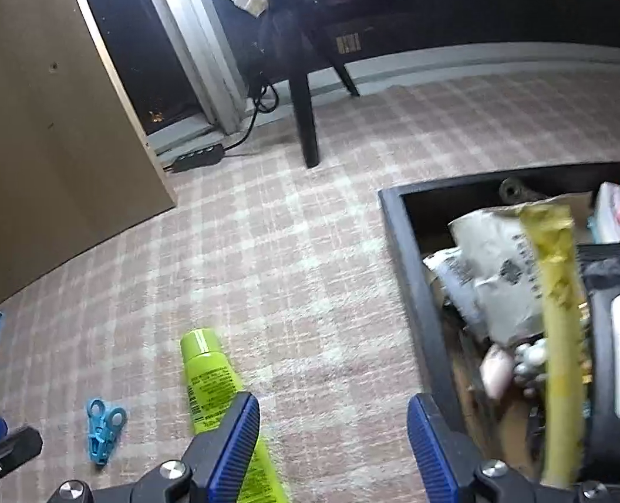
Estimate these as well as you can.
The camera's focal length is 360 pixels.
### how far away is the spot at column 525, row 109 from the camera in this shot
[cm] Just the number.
35.5

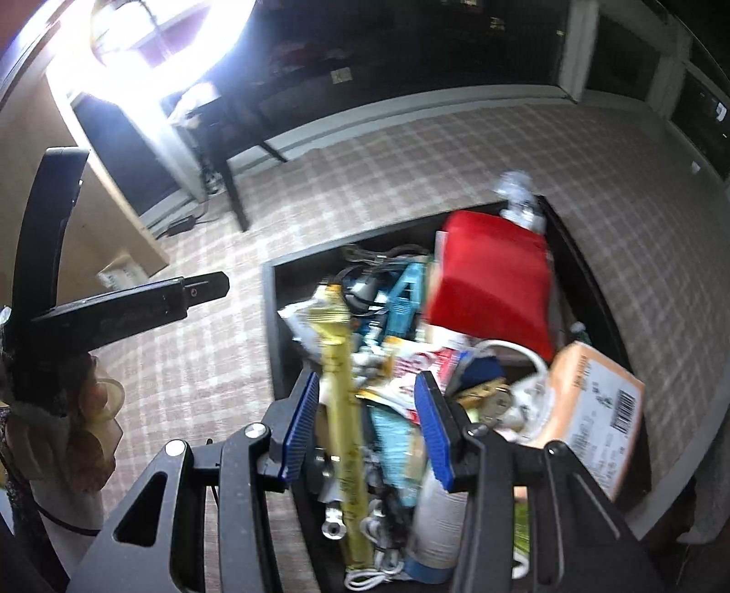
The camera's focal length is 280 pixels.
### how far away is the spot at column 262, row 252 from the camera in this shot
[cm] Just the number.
34.9

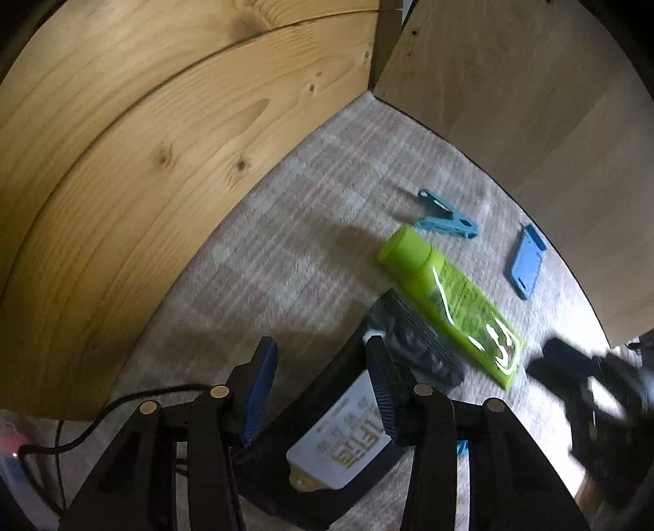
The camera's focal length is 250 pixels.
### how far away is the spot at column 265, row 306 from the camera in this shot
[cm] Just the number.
13.1

